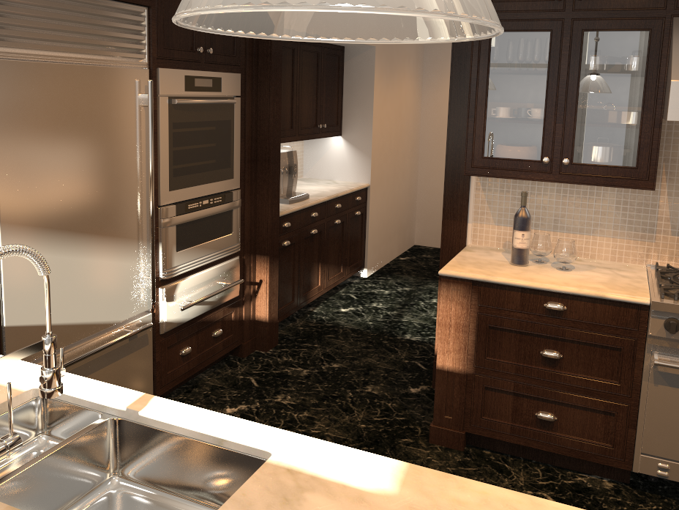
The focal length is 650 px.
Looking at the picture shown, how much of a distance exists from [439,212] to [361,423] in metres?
4.22

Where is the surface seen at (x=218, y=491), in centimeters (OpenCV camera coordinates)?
(-30, 58, 168)

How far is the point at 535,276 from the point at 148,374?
80.2 inches

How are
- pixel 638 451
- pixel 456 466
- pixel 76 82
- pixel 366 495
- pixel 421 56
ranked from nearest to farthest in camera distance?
pixel 366 495 → pixel 76 82 → pixel 638 451 → pixel 456 466 → pixel 421 56

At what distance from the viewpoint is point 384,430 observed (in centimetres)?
350

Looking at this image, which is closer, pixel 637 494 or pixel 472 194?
pixel 637 494

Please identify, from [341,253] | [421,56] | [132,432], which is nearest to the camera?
[132,432]

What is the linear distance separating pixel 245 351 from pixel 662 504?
250 centimetres

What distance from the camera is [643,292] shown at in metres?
2.90

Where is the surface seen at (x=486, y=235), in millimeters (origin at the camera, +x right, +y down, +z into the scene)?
(833, -111, 3673)

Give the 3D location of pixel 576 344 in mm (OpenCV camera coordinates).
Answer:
(1089, 407, 3016)

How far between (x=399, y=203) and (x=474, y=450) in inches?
152

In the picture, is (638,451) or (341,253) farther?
(341,253)

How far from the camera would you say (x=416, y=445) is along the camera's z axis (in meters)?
3.37

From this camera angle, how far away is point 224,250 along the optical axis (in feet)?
12.9

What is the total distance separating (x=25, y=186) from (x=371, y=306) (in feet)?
10.9

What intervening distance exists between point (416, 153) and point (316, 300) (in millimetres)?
2538

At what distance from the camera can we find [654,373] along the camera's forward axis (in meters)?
2.88

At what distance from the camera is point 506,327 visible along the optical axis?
3.12 metres

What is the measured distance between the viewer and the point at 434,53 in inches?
277

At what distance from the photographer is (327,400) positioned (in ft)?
12.5

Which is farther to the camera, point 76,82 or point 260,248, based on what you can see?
point 260,248

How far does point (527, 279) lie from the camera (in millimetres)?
3048
